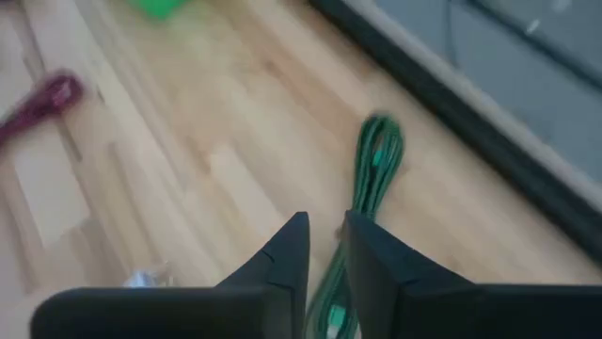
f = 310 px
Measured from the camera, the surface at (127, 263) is 218 mm away.
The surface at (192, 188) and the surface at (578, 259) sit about 260 mm from each other.
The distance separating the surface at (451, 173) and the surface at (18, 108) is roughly 364 mm.
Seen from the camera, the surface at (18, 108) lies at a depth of 267 mm.
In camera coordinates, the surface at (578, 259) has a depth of 185 mm.
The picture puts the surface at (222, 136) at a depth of 245 mm.
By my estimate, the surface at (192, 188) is 232 mm from the camera.
